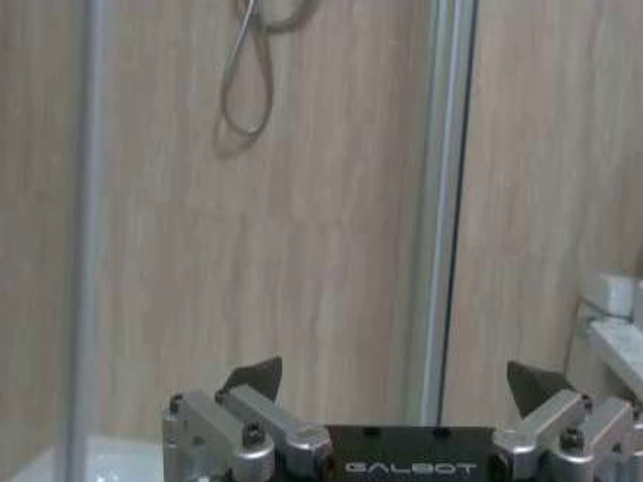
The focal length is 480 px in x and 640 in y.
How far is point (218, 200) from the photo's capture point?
3.796 ft

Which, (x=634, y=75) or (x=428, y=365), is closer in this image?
(x=428, y=365)

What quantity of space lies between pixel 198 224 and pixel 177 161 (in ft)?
0.39

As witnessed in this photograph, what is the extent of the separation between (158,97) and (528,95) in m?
0.88

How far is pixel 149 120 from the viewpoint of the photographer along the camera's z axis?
1.16 meters

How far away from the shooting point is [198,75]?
1.15 meters

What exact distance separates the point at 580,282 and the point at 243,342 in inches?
32.69

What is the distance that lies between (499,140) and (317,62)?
1.512 feet

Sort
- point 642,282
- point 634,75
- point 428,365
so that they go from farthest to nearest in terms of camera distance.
point 634,75 → point 642,282 → point 428,365

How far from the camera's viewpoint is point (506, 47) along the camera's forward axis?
1.11 meters

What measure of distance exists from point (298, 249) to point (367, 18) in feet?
1.46

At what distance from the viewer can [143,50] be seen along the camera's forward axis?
45.22 inches

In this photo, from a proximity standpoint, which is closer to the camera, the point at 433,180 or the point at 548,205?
the point at 433,180

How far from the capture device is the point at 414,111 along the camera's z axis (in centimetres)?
102.5

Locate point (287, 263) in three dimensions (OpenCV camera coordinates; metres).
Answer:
(-0.078, 0.038, 1.156)

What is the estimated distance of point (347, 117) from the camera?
3.723ft

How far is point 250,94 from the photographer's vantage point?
1142mm

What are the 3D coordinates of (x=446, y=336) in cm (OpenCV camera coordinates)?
(20.7, 11.7, 77.5)

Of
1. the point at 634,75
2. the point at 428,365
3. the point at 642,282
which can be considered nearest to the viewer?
the point at 428,365

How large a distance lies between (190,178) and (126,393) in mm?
408

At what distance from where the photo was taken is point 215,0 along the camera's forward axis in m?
1.14

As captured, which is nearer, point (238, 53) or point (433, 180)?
point (433, 180)

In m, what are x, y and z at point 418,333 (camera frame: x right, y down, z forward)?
(0.160, 0.112, 0.771)
